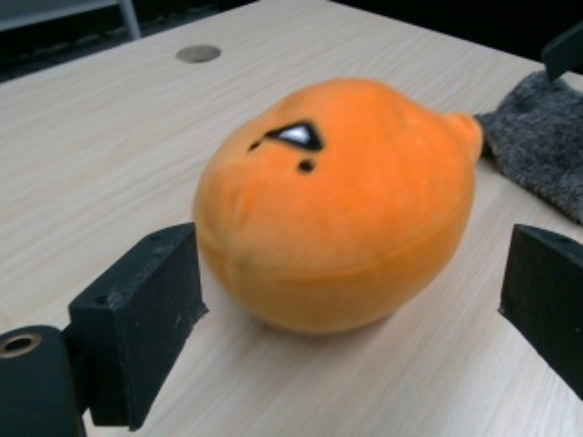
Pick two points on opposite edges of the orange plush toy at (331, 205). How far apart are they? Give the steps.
Real size ≈ 11.0 cm
Edge pixels: (287, 327), (377, 83)
Apparent size = √((377 − 287)² + (327 − 83)²) = 260 px
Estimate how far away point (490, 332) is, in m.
0.210
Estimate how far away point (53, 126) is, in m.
0.337
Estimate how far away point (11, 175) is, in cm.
29.1
